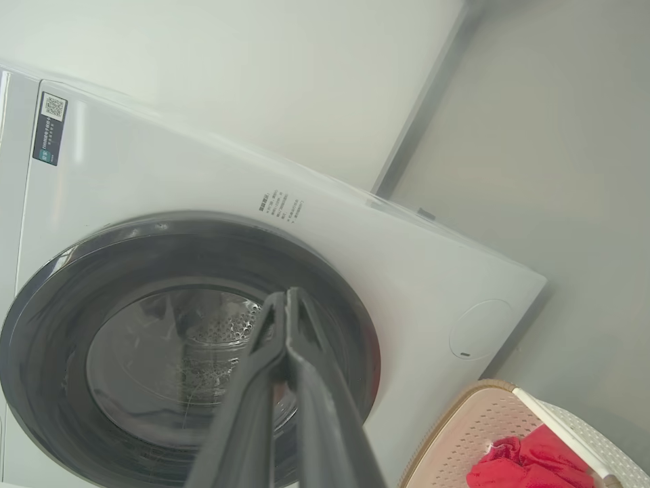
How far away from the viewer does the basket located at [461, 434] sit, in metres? 0.447 metres from the camera.
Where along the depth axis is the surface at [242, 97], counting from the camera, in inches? I'd estimate 34.9 inches.
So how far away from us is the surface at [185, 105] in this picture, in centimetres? Around 86.8 centimetres.
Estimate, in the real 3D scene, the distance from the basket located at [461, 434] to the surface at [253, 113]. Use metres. Around 0.847 metres.
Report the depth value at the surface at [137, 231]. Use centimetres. Maybe 30.6 centimetres.
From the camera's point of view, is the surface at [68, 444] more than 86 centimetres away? No
